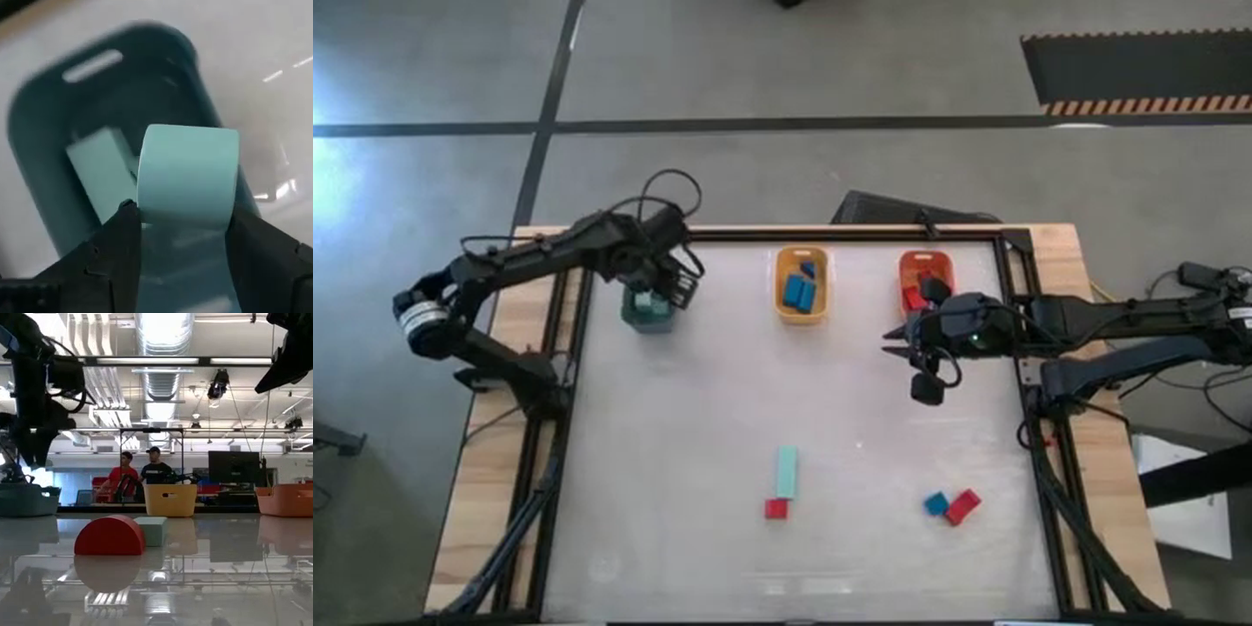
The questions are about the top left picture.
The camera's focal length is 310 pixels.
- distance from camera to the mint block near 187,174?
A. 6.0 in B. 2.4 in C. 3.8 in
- C
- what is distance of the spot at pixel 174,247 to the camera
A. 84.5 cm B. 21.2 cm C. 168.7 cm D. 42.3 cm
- B
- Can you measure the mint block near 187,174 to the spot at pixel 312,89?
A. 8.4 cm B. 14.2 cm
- B
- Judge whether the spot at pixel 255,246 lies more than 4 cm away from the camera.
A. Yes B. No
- A
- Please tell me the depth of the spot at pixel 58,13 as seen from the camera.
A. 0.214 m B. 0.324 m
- A
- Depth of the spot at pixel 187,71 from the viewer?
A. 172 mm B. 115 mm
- A
